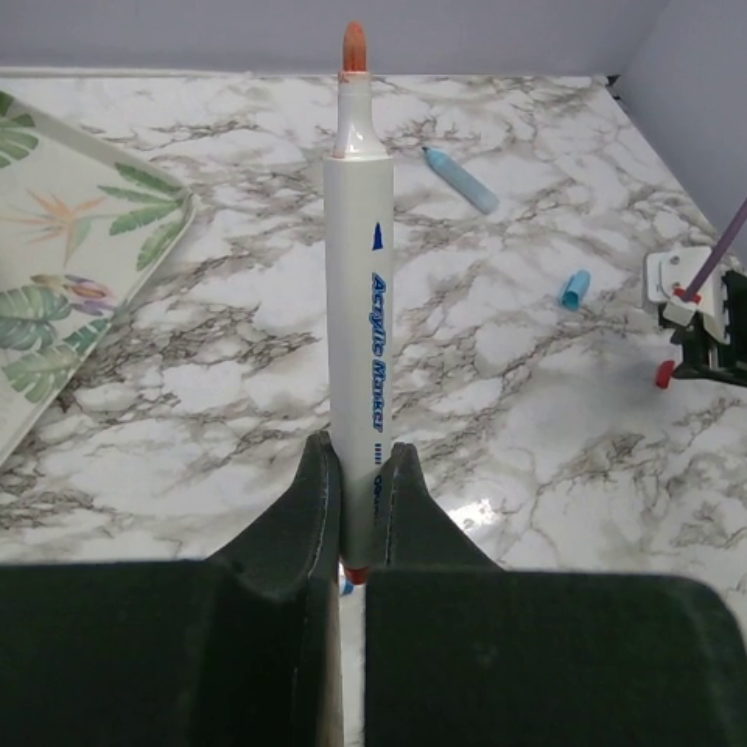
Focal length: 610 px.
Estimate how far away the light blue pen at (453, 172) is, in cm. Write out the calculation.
Actual size ≈ 10.1 cm
Opposite edges: (423, 147), (494, 208)
Apparent size = √((494 - 423)² + (208 - 147)²) = 94 px
Depth = focal length · actual size / apparent size = 610 · 10.1 / 94 = 65.5 cm
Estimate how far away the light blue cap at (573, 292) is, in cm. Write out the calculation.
Actual size ≈ 4.1 cm
Opposite edges: (566, 307), (584, 271)
Apparent size = √((584 - 566)² + (307 - 271)²) = 40 px
Depth = focal length · actual size / apparent size = 610 · 4.1 / 40 = 62.5 cm
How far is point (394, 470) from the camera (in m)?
0.120
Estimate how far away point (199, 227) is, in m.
0.523
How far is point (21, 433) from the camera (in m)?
0.384
